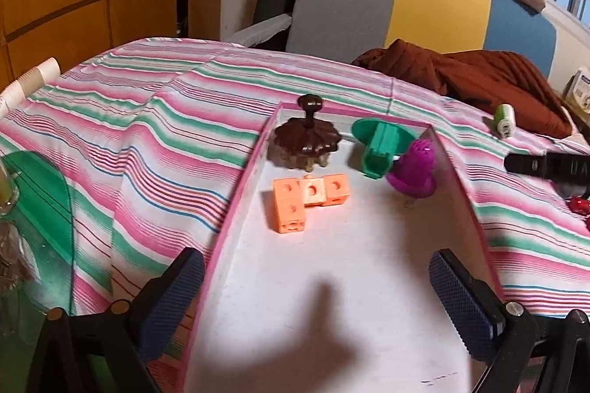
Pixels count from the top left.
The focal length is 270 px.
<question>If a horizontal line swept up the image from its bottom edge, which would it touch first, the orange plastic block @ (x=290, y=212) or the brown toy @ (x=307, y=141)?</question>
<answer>The orange plastic block</answer>
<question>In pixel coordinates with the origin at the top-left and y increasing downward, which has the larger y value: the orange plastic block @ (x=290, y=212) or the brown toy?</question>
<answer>The orange plastic block</answer>
